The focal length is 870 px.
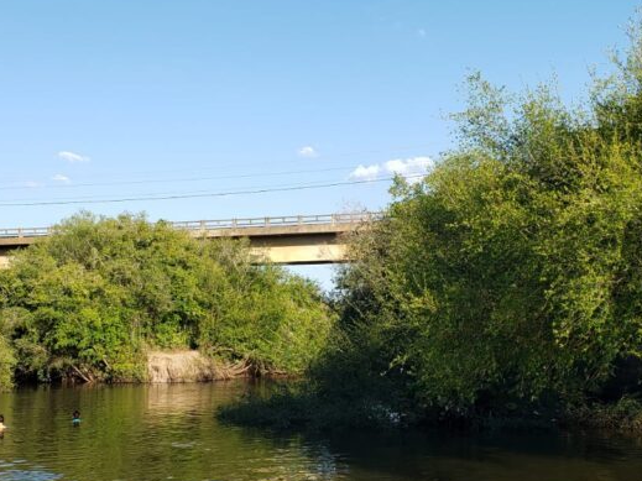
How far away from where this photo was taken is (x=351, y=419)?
114 ft

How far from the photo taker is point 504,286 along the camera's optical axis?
22.8m

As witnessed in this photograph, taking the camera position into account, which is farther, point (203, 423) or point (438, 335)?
point (203, 423)

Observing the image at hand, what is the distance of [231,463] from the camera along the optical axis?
90.5 feet

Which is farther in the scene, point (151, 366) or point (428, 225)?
point (151, 366)

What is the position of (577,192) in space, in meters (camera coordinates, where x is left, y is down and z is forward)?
(-6.05, -1.11, 21.20)

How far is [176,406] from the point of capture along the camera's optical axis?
4912 cm

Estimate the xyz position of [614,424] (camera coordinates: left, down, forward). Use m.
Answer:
(-11.17, 7.06, 33.36)

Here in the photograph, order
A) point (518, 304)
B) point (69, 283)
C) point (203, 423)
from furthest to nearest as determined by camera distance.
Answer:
point (69, 283) → point (203, 423) → point (518, 304)

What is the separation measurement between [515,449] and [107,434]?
56.8 feet

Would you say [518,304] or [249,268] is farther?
[249,268]

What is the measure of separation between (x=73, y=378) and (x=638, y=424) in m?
49.4

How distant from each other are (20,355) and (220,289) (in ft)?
58.3

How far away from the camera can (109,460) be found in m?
28.8

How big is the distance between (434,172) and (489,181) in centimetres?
922

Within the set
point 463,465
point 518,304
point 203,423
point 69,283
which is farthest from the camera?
point 69,283

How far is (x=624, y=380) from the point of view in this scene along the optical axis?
118 ft

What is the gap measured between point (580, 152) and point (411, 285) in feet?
38.2

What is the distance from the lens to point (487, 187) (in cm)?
2415

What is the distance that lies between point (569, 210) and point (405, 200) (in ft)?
50.1

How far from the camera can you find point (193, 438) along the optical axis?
34.1 metres

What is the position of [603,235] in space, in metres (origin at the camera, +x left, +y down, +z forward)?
(-6.11, -0.07, 19.35)

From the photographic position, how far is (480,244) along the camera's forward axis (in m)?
23.0
